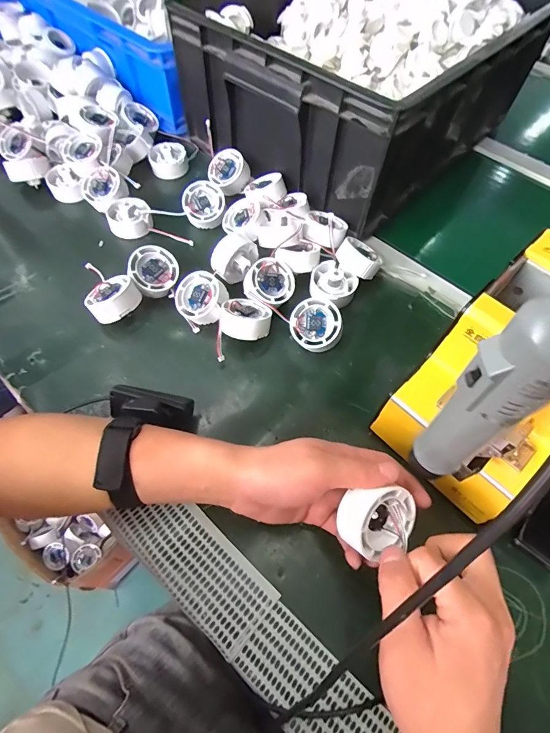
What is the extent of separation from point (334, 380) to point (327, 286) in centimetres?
12.0

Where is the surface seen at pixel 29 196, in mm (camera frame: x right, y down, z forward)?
(-358, -247, 555)

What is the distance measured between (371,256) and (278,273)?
0.381 ft

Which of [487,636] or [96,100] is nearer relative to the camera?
[487,636]

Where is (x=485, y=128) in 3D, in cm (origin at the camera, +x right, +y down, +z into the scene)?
(35.0, -39.5, 63.2)

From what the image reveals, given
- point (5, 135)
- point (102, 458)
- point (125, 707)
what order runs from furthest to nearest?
point (5, 135) → point (125, 707) → point (102, 458)

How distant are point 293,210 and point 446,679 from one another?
0.451 metres

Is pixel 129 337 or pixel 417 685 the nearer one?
pixel 417 685

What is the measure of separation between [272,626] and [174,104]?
66.9 centimetres

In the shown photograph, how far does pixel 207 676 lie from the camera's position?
1.372ft

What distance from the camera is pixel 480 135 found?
0.632 m

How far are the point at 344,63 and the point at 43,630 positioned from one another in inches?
50.30

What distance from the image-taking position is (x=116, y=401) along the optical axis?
34.1 cm

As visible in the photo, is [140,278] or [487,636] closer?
[487,636]

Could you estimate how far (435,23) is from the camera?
45.0cm

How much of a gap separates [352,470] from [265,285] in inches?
9.60

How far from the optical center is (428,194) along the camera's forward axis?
61.8 centimetres

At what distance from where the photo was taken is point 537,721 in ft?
0.898

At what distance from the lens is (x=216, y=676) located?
42.4cm

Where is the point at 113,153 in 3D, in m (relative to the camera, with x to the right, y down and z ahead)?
(-0.221, -0.290, 0.520)

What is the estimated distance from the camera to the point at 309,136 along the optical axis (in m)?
0.451

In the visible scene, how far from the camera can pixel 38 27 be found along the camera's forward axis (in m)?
0.607

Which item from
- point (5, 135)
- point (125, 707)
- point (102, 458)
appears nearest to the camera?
point (102, 458)
